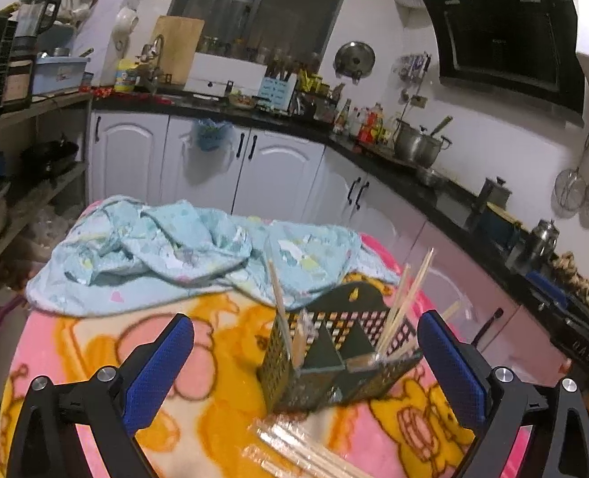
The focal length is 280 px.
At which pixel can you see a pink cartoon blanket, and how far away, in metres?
[78, 360], 0.243 metres

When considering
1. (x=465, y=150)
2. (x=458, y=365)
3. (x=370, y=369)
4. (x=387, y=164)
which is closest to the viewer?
(x=458, y=365)

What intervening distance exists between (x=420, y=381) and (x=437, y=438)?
0.360 ft

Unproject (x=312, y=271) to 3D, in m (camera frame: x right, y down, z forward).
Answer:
(0.035, 0.063, 0.533)

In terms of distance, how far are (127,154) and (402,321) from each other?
4.502 ft

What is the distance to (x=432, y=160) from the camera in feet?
3.728

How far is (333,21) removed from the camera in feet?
4.868

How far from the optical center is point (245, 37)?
151.0 cm

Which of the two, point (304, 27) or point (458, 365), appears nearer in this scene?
point (458, 365)

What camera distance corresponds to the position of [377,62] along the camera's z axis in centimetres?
168.7

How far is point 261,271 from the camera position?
486 mm

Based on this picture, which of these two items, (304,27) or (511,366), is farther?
(304,27)

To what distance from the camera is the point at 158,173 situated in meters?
1.251

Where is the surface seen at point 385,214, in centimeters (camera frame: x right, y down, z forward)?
(32.4, -9.0, 94.3)

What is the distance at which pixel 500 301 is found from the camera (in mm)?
495

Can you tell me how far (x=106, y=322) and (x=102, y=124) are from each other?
118.8cm

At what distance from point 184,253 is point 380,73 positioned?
199.5 cm

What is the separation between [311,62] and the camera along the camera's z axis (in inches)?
64.92
